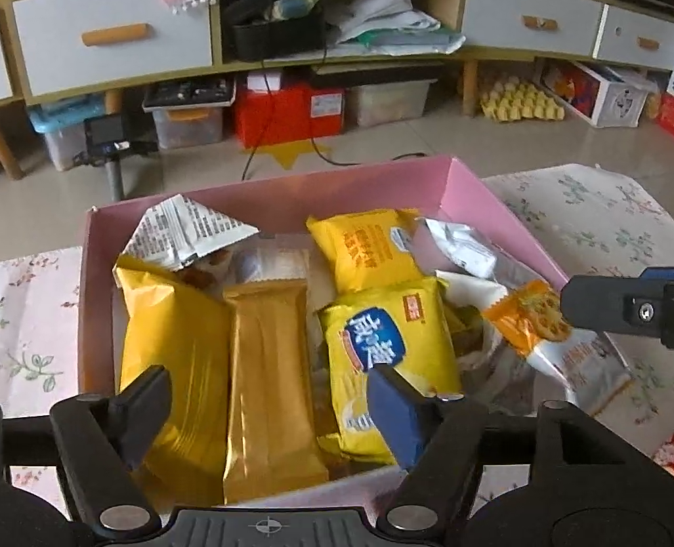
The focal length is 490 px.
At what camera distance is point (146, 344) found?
190mm

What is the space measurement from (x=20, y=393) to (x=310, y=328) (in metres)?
0.163

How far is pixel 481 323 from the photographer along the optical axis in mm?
223

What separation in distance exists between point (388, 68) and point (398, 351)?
3.064 feet

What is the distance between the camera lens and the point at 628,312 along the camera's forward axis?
12.6 cm

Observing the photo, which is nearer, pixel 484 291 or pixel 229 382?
pixel 229 382

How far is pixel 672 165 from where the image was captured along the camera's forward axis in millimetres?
1212

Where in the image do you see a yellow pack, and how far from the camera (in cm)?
(171, 328), 19.8 cm

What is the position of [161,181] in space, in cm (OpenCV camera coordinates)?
(-33.7, -17.9, 89.6)

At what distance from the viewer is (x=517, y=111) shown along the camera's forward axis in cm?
120.8

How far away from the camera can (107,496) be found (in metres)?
0.062

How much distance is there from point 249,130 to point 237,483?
89.5cm

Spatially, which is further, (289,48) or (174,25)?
(289,48)

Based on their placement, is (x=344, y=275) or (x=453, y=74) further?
(x=453, y=74)

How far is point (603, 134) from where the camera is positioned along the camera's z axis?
1.254m

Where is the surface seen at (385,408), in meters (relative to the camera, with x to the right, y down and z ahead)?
(0.012, 0.033, 0.117)

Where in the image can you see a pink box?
(493, 204)

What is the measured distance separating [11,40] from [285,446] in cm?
86.5

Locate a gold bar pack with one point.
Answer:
[269, 382]

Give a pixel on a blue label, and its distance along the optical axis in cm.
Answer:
(388,341), 20.0 cm

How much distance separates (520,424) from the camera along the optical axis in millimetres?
93
